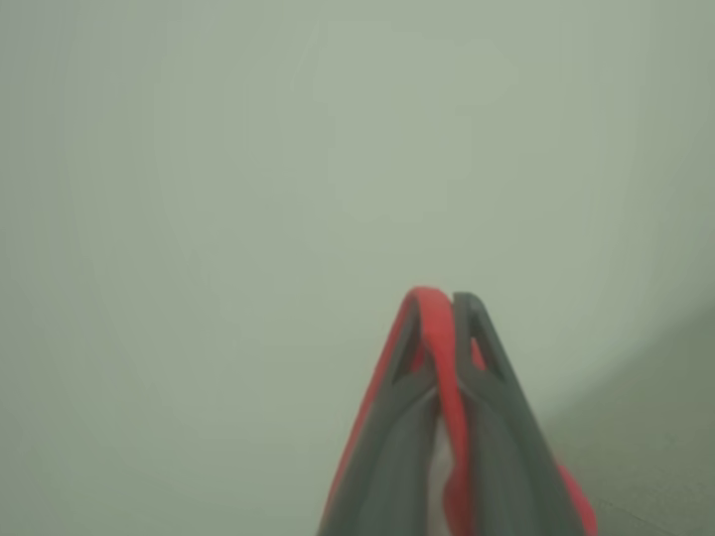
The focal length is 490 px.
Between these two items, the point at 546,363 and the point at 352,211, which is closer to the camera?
the point at 352,211

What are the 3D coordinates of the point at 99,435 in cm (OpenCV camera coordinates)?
(-24.6, 16.2, 51.7)

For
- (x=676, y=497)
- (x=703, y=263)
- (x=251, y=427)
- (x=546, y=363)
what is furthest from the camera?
(x=703, y=263)

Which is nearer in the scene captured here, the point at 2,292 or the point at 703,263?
the point at 2,292

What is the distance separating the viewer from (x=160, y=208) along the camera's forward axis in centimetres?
51.8

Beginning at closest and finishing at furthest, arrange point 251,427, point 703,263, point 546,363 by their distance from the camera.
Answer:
point 251,427 → point 546,363 → point 703,263

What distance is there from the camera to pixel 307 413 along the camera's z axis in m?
0.608

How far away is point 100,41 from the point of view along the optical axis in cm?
48.2

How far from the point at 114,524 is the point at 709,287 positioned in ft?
3.556

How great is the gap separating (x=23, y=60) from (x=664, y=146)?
3.034 ft

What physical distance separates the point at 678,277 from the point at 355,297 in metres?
0.693

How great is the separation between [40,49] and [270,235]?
255 mm

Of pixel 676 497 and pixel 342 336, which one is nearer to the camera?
pixel 676 497

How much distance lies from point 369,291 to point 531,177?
31.2 cm

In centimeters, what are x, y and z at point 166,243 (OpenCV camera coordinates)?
(-18.5, -2.4, 52.4)

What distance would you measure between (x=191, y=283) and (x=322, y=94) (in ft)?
0.820

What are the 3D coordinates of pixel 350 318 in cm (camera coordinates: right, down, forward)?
(-0.6, 6.2, 61.7)

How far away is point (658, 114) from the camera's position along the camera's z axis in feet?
2.620

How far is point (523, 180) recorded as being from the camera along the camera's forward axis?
2.306 feet

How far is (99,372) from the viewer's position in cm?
51.2

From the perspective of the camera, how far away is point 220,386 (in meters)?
0.561

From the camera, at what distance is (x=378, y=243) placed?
0.621m

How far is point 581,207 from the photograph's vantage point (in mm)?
762
